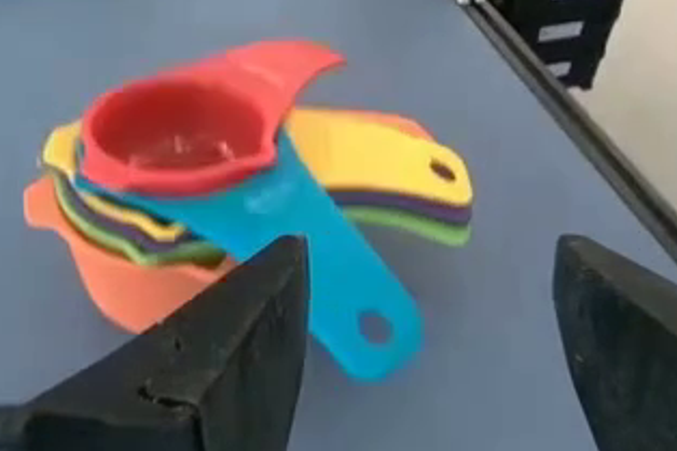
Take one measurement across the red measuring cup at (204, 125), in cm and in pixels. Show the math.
True size ≈ 7.4 cm
Endpoints: (79, 166), (297, 96)
Size in pixels = √((297 - 79)² + (166 - 96)²) = 229 px
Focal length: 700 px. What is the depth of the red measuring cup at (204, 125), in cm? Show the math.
Distance from the camera = focal length · true size / size in pixels = 700 · 7.4 / 229 = 22.6 cm
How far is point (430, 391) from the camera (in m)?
0.241
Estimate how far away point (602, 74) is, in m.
1.831
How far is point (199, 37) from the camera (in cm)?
38.6
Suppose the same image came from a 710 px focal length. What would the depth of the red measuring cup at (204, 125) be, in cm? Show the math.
Distance from the camera = focal length · true size / size in pixels = 710 · 7.4 / 229 = 22.9 cm
